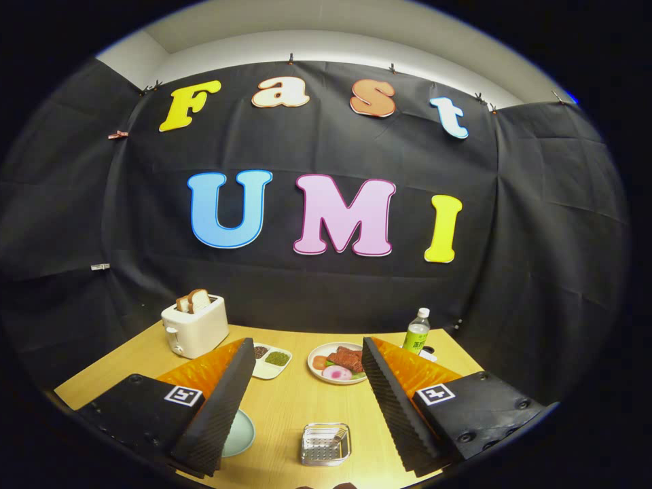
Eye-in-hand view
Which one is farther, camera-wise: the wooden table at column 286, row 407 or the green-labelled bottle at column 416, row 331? The green-labelled bottle.
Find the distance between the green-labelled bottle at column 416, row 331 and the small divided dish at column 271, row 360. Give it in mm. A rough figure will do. Roughly 404 mm.
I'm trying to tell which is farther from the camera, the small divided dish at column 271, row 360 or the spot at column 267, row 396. The small divided dish at column 271, row 360.
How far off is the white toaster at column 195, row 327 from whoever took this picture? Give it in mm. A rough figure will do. Roughly 480 mm.
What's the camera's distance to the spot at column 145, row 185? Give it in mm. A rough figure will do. Roughly 684 mm.
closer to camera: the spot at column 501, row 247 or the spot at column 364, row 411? The spot at column 364, row 411.
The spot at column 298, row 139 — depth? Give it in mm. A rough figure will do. Roughly 713 mm.
